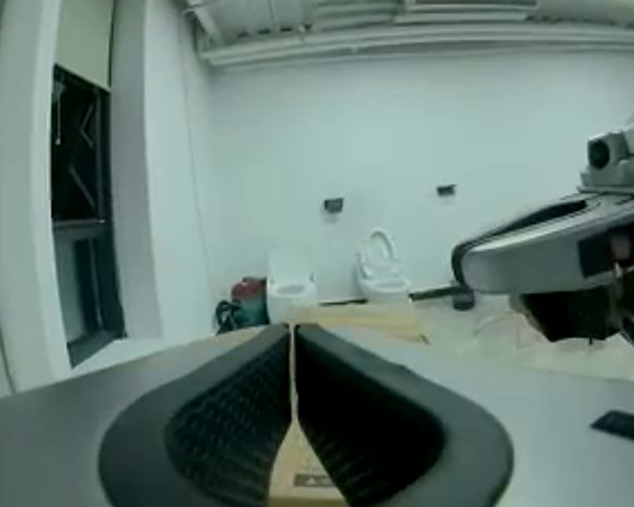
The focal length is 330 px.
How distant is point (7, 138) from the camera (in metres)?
0.75

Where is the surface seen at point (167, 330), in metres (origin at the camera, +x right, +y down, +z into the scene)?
(-0.807, 0.451, 1.793)

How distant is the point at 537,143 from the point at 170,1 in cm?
366.4

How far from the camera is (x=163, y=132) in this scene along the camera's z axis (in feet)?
5.79

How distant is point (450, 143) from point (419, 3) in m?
1.36

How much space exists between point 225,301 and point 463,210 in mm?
2359

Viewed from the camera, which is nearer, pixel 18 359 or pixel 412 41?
pixel 18 359

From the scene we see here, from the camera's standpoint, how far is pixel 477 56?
9.564 ft

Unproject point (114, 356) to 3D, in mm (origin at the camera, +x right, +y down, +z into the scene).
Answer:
(-973, 555, 1524)

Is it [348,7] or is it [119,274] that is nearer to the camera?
[119,274]

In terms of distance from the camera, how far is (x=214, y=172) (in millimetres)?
2839

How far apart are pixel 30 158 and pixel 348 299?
9.277 feet

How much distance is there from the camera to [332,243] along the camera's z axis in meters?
3.17

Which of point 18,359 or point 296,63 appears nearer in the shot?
point 18,359

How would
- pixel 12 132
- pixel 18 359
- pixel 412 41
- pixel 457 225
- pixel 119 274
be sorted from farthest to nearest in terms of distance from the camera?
1. pixel 457 225
2. pixel 412 41
3. pixel 119 274
4. pixel 18 359
5. pixel 12 132

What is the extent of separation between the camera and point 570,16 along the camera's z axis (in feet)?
8.85

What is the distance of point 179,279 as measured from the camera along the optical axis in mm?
1988

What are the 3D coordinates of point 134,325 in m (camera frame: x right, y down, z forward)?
(-0.973, 0.432, 1.720)

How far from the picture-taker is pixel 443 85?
9.706 feet

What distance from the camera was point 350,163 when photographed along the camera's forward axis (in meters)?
3.05

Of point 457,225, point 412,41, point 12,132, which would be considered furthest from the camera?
point 457,225

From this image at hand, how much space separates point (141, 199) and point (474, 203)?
2.93 m

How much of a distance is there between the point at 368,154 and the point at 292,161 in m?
0.72
